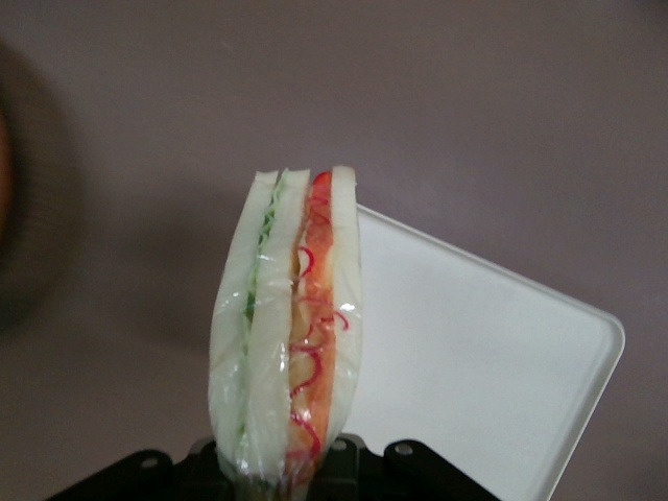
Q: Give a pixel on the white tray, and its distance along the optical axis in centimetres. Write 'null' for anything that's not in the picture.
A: (458, 346), 42.0 cm
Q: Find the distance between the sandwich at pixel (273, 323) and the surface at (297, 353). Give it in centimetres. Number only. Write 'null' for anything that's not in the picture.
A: 1.3
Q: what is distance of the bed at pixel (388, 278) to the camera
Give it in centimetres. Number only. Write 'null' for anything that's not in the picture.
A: null
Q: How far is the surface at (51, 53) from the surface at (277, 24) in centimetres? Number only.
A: 19.1
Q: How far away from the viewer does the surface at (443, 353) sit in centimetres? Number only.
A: 41.9
